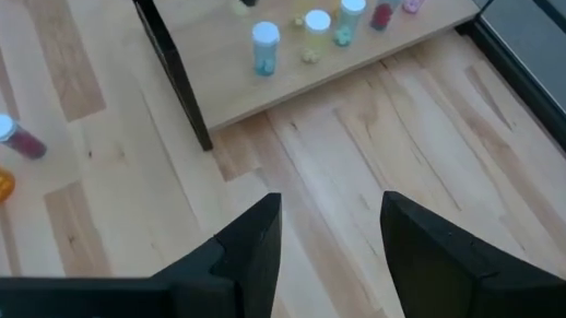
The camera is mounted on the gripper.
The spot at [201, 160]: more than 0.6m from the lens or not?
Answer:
No.
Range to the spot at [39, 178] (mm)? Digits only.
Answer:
392
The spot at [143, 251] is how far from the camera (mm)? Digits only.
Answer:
371
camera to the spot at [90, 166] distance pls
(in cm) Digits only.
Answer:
39.9
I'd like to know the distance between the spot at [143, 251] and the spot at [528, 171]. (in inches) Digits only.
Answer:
18.2
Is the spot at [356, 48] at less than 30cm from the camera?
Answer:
No.
